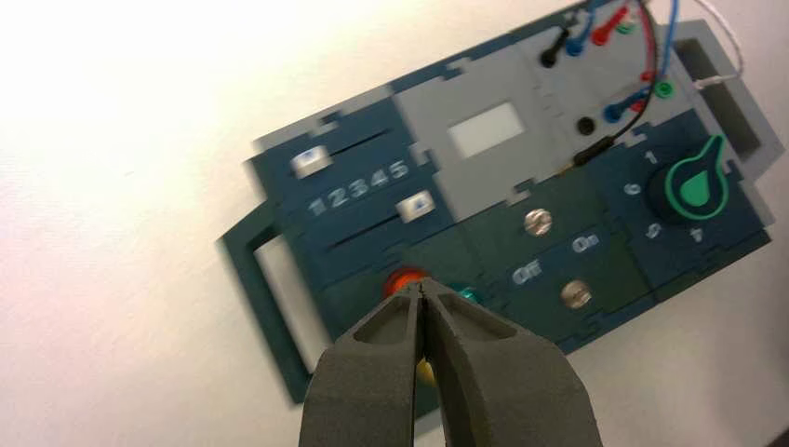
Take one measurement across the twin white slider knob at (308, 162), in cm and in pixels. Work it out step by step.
True size ≈ 2.4 cm
Edges: (293, 169), (327, 154)
Size in the image = √((327 − 293)² + (169 − 154)²) = 37 px
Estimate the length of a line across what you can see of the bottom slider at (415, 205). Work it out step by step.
True size ≈ 2.4 cm
Edges: (400, 214), (431, 198)
Size in the image = √((431 − 400)² + (214 − 198)²) = 35 px
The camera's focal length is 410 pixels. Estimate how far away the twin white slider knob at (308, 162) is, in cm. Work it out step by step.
Distance = focal length × true size / size in the image = 410 × 2.4 / 37 = 26.6 cm
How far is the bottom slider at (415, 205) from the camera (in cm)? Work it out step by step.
Distance = focal length × true size / size in the image = 410 × 2.4 / 35 = 28.1 cm
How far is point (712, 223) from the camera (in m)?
0.280
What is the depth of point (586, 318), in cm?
26.6
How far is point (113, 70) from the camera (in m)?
0.361
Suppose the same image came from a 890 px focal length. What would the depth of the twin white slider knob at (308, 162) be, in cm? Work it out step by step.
Distance = focal length × true size / size in the image = 890 × 2.4 / 37 = 57.7 cm
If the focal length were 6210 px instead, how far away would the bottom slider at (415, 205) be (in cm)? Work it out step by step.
Distance = focal length × true size / size in the image = 6210 × 2.4 / 35 = 425.8 cm
